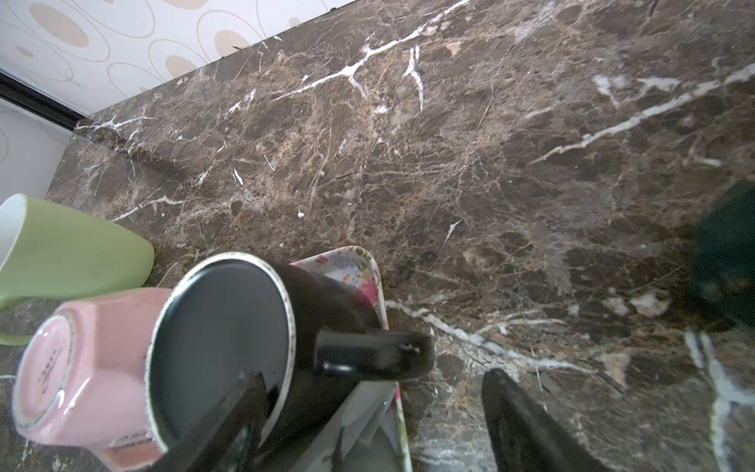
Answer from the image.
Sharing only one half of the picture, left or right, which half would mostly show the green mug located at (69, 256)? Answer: left
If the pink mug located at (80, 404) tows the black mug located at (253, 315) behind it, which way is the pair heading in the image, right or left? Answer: left
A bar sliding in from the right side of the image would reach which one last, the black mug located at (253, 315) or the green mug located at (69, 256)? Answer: the green mug
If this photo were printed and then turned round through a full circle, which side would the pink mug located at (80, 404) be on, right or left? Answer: left
